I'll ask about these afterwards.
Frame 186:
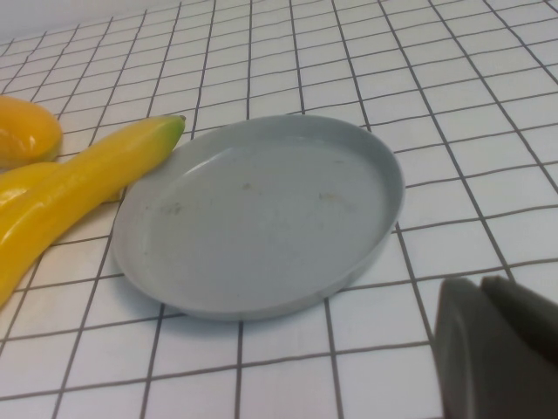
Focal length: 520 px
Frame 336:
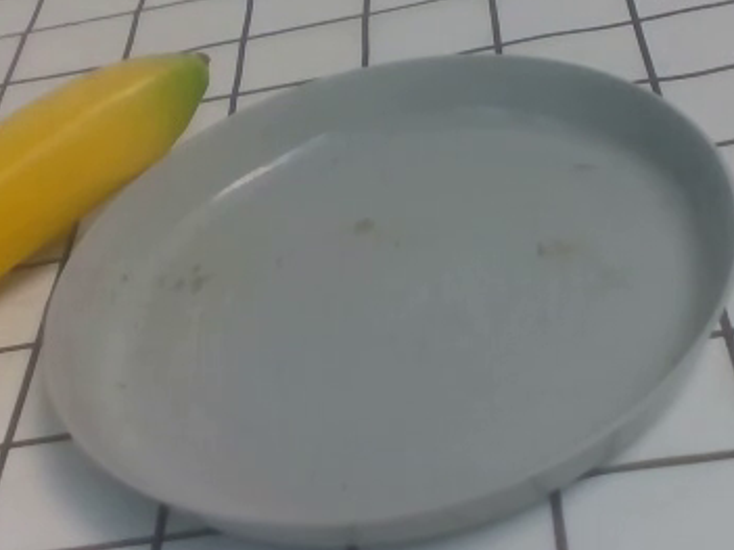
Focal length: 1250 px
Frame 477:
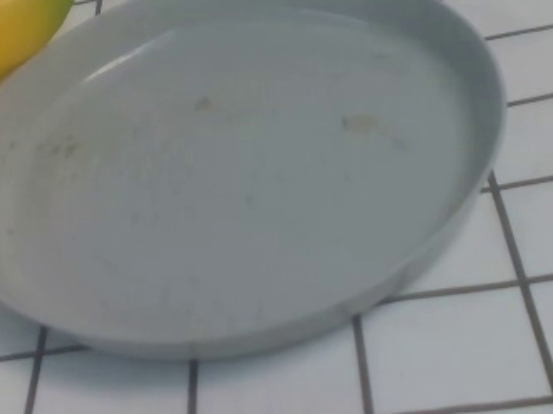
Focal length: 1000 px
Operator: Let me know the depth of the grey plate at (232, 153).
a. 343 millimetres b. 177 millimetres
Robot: a
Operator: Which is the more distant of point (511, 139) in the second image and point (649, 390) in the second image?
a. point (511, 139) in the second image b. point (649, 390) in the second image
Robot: a
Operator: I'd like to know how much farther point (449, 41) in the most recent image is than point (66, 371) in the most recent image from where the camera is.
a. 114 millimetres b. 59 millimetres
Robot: b
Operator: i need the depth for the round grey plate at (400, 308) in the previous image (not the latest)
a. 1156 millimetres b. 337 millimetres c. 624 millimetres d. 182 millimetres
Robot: b
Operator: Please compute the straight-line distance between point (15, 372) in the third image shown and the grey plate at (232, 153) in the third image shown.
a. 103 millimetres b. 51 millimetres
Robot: a
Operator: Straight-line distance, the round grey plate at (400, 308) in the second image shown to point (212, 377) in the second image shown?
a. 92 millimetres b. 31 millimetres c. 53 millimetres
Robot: c
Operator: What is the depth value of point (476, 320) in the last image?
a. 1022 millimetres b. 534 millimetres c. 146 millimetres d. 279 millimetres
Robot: d
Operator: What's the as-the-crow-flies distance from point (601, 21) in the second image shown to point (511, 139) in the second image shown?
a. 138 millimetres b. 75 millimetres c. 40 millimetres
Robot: b
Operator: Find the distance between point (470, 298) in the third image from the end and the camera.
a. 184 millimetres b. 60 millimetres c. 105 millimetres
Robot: c
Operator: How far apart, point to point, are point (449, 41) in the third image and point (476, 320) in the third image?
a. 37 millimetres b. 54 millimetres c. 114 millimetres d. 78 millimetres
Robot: c
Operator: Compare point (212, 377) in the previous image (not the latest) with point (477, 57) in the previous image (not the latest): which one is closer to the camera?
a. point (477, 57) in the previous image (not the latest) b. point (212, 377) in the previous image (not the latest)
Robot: b
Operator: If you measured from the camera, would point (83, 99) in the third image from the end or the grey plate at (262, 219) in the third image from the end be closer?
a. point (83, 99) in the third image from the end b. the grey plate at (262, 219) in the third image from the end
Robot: b
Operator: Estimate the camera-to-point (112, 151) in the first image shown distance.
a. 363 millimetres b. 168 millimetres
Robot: a
